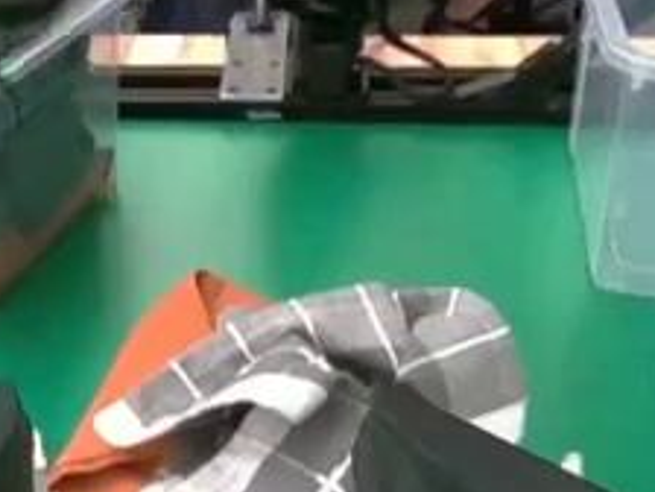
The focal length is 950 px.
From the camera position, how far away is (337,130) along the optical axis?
0.771 meters

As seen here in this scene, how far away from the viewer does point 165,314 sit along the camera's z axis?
0.484 meters

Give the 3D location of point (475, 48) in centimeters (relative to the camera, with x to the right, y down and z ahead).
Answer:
(12.6, -17.8, 91.5)

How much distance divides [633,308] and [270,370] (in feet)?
0.948

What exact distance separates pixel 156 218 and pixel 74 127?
0.093 metres

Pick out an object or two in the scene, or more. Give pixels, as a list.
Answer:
- rust-orange towel (118,376)

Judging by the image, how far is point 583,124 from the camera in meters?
0.658

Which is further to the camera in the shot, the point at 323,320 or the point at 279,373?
the point at 323,320

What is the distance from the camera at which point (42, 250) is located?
1.970 feet

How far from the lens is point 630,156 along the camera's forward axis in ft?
1.801

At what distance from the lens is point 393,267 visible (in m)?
0.615

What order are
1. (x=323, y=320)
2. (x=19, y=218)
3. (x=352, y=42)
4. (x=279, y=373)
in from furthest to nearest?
(x=352, y=42), (x=19, y=218), (x=323, y=320), (x=279, y=373)

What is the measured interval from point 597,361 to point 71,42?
0.342 meters

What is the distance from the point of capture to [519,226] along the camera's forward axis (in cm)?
66.2

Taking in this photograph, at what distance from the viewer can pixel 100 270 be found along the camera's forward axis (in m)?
0.592

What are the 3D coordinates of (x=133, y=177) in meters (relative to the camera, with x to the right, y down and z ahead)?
(-0.145, -0.052, 0.696)

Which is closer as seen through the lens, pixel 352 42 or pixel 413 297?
pixel 413 297

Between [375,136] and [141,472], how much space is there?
42.1 centimetres
